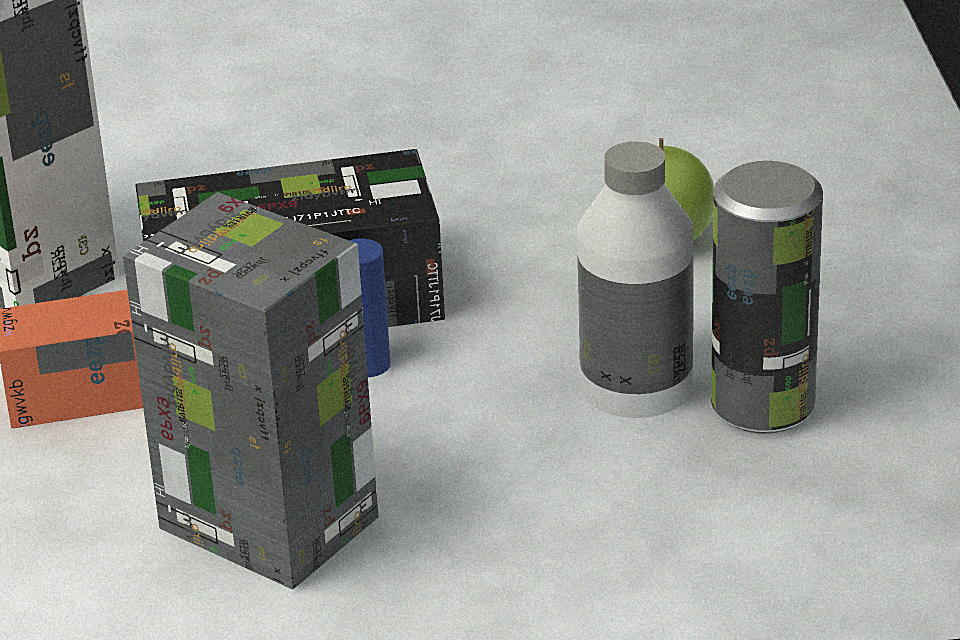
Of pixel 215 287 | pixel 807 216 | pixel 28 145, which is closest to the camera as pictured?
pixel 215 287

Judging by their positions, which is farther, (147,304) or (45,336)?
(45,336)

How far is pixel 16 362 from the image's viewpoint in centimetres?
137.9

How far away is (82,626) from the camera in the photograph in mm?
1269

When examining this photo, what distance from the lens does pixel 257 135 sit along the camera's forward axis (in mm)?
1642

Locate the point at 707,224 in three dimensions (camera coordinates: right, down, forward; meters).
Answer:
(0.126, -0.053, 1.504)

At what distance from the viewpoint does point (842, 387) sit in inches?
55.25

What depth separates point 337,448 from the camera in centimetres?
127.8

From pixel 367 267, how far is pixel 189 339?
0.17m

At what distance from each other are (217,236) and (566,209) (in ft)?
1.17

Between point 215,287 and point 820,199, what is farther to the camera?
point 820,199

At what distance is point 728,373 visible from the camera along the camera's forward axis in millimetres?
1357

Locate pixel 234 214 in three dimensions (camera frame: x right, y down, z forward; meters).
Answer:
(-0.114, -0.049, 1.262)

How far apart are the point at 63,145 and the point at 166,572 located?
0.27 metres

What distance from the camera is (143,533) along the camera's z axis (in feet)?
4.35

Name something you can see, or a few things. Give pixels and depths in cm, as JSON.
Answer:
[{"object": "box", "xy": [254, 386], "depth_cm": 122.5}]

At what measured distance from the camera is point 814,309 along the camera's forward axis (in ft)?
4.40

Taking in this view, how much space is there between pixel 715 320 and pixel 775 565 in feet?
0.45
